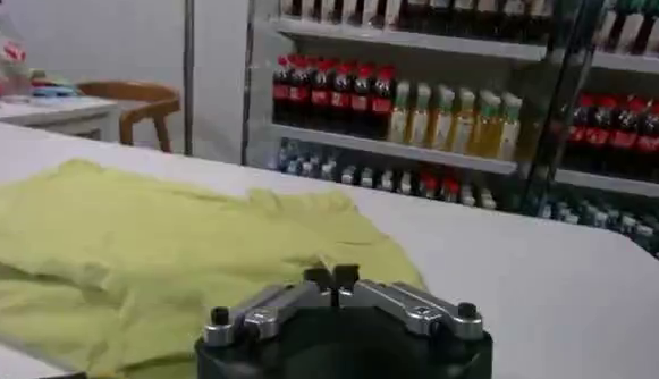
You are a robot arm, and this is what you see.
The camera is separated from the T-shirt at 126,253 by 35 cm.
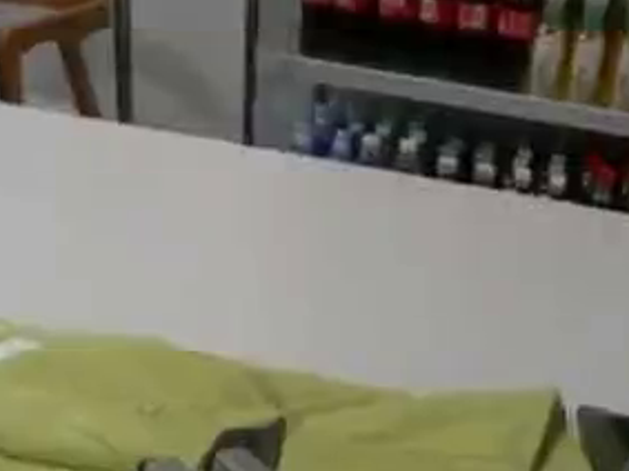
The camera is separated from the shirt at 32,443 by 33 cm.
